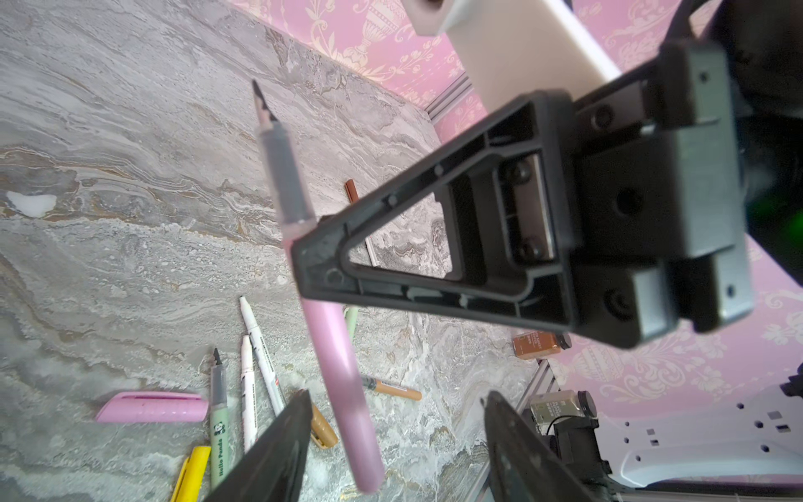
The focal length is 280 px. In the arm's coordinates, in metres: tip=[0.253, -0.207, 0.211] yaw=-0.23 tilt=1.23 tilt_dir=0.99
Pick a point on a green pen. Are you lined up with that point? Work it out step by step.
Green pen: at (218, 415)
Going straight down, the gripper lands at: (211, 440)
Error right in the picture: about 0.000 m
Error up in the picture: about 0.015 m
Picture right, in the arm's axes = (cos(yaw), sin(yaw)) = (cos(-0.23), sin(-0.23)) = (0.974, -0.228)
Picture up, in the arm's axes = (-sin(yaw), cos(yaw)) = (0.228, 0.974)
Move = error right * picture right + error up * picture up = 0.000 * (0.974, -0.228) + 0.015 * (0.228, 0.974) = (0.003, 0.015) m
New position = tip + move = (0.253, -0.207) + (0.003, 0.015) = (0.256, -0.192) m
Length of the move = sqrt(0.003^2 + 0.015^2) = 0.015 m
Lined up (within 0.02 m)? 0.015 < 0.02, so yes
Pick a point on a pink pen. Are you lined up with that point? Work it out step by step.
Pink pen: at (297, 220)
Going straight down, the gripper lands at: (211, 440)
Error right in the picture: about -0.051 m (measured in the arm's xy plane; from this camera angle, the point appears right of the landing spot)
Error up in the picture: about 0.041 m
Picture right, in the arm's axes = (cos(yaw), sin(yaw)) = (cos(-0.23), sin(-0.23)) = (0.974, -0.228)
Picture up, in the arm's axes = (-sin(yaw), cos(yaw)) = (0.228, 0.974)
Move = error right * picture right + error up * picture up = -0.051 * (0.974, -0.228) + 0.041 * (0.228, 0.974) = (-0.040, 0.052) m
New position = tip + move = (0.253, -0.207) + (-0.040, 0.052) = (0.213, -0.155) m
Length of the move = sqrt((-0.040)^2 + 0.052^2) = 0.066 m
Lined up (within 0.02 m)? 0.066 >= 0.02, so no
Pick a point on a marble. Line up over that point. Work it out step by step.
Marble: at (140, 232)
Going straight down, the gripper lands at: (211, 440)
Error right in the picture: about -0.096 m
Error up in the picture: about 0.132 m
Picture right, in the arm's axes = (cos(yaw), sin(yaw)) = (cos(-0.23), sin(-0.23)) = (0.974, -0.228)
Picture up, in the arm's axes = (-sin(yaw), cos(yaw)) = (0.228, 0.974)
Move = error right * picture right + error up * picture up = -0.096 * (0.974, -0.228) + 0.132 * (0.228, 0.974) = (-0.063, 0.150) m
New position = tip + move = (0.253, -0.207) + (-0.063, 0.150) = (0.190, -0.057) m
Length of the move = sqrt((-0.063)^2 + 0.150^2) = 0.163 m
Lined up before the move (within 0.02 m)? 0.163 >= 0.02, so no
